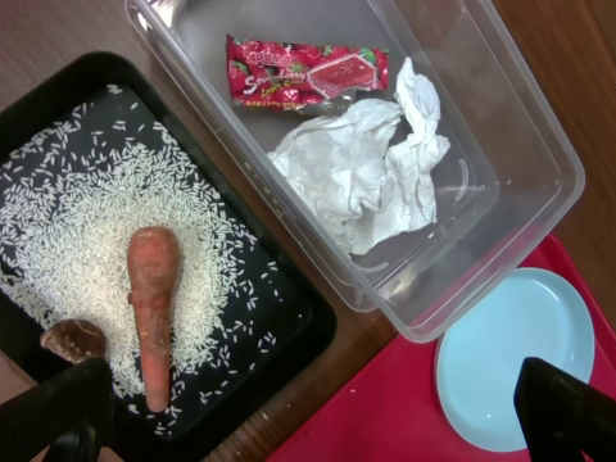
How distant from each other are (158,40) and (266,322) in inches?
9.33

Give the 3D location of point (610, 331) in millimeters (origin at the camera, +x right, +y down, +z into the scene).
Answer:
(323, 108, 432)

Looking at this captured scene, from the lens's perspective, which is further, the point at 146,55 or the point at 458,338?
the point at 458,338

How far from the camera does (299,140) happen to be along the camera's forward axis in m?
0.323

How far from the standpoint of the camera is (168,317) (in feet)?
1.036

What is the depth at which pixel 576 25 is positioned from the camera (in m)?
0.412

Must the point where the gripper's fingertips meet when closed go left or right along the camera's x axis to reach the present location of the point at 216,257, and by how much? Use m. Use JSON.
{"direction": "left", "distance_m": 0.075}

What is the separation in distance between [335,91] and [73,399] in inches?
11.77

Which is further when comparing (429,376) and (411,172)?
(429,376)

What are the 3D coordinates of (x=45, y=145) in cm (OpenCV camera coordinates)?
(-18.9, -6.1, 30.2)

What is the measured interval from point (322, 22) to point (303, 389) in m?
0.315

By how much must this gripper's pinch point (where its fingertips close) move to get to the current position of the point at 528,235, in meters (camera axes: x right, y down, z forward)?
(0.156, -0.031, 0.198)

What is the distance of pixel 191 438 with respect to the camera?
13.39 inches

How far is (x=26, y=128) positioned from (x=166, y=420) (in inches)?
9.61

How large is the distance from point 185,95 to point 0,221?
16.0cm

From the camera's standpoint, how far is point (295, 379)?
36.5cm

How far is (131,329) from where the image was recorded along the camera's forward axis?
0.321 metres

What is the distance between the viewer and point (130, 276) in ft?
0.973

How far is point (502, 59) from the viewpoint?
287 mm

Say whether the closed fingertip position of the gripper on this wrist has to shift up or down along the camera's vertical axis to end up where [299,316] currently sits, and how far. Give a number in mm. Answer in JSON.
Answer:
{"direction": "down", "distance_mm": 39}

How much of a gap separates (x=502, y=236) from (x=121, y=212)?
0.290 meters

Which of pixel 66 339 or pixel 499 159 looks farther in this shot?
pixel 499 159

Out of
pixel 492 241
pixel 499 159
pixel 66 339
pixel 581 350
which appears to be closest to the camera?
pixel 66 339

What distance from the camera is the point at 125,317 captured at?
32.0 cm

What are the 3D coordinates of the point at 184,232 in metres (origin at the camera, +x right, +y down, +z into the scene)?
(-0.097, 0.002, 0.329)

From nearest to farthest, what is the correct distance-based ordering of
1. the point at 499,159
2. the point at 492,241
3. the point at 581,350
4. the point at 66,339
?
the point at 66,339 < the point at 492,241 < the point at 499,159 < the point at 581,350

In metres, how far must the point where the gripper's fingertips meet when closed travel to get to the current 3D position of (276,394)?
0.289
